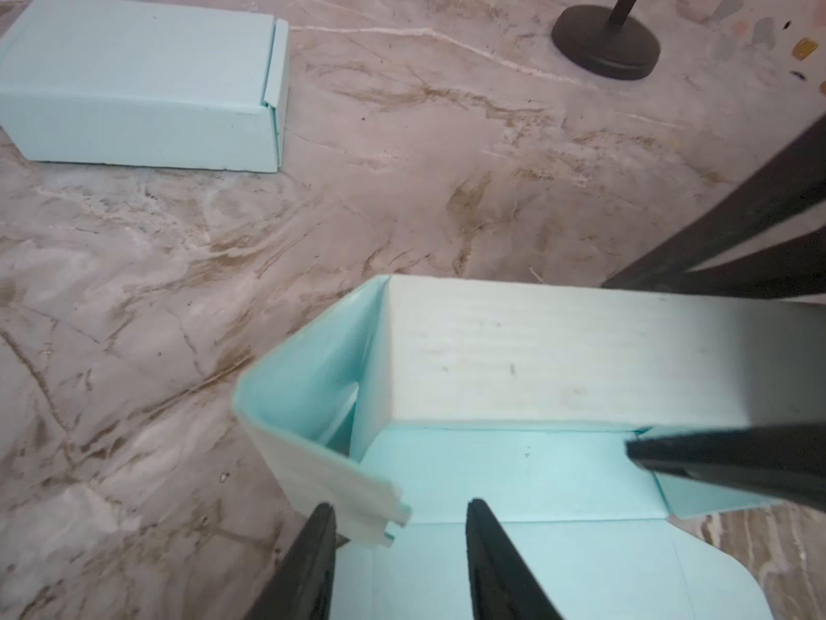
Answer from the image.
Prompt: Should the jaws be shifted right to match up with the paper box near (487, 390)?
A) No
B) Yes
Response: B) Yes

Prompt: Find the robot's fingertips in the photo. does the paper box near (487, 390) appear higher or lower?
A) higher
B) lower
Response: A) higher

